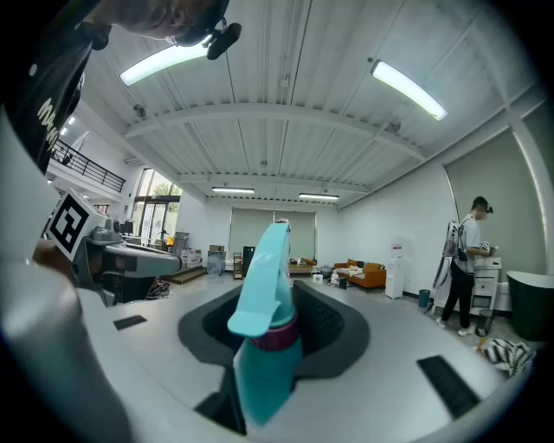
How far away does point (x=325, y=247) sit from the point where this was shot (m)? Number only. Answer: 4.79
Give me the range from the camera to point (x=279, y=199). Answer in m. Number only. Answer: 4.97
For the log: distance between point (x=325, y=247) and point (x=279, y=199) (m)? Number only. Answer: 2.60
Work out how far point (x=372, y=271) is from the camera's viewpoint. Answer in m. Number only. Answer: 2.65
Taking 0.6 metres as the threshold, is point (x=366, y=136) beyond it from the camera? Yes or no? Answer: yes
Which is the closer of the two, point (x=337, y=134) or point (x=216, y=178)? Answer: point (x=337, y=134)
I'd like to know the distance between point (x=372, y=271) and point (x=337, y=134). Answer in m. Number only. Answer: 3.08
